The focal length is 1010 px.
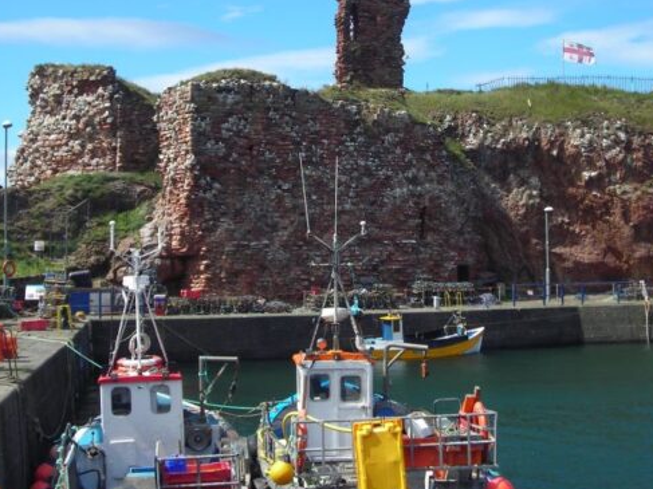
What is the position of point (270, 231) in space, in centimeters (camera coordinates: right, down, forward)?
(-241, -57, 4342)

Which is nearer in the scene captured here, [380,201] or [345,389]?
[345,389]

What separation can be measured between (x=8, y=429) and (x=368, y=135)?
33.3m

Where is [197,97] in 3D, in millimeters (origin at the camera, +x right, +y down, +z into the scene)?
(-5506, -6319, 43597)

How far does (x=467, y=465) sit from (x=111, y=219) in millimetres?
33882

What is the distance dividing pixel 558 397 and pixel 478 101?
26.5m

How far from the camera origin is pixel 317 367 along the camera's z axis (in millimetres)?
15537

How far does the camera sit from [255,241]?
4306 centimetres

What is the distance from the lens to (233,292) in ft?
139

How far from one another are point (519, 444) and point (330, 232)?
76.4 ft

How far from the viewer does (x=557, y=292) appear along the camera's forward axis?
4703cm

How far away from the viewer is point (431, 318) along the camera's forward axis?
39.7 meters

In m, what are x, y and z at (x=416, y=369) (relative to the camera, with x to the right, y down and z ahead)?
(3.16, 4.38, 35.23)

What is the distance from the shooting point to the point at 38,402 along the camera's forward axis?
18.5 m

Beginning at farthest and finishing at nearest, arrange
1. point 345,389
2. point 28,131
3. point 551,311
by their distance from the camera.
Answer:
point 28,131, point 551,311, point 345,389

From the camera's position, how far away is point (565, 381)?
31.3 meters

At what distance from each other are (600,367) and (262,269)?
15.3 metres

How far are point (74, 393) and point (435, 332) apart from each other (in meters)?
15.7

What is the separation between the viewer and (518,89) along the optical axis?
5350cm

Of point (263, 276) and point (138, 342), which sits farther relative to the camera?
point (263, 276)

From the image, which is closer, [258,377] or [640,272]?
[258,377]

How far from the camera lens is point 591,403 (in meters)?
26.9

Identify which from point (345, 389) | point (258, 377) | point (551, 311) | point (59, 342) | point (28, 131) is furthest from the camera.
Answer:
point (28, 131)
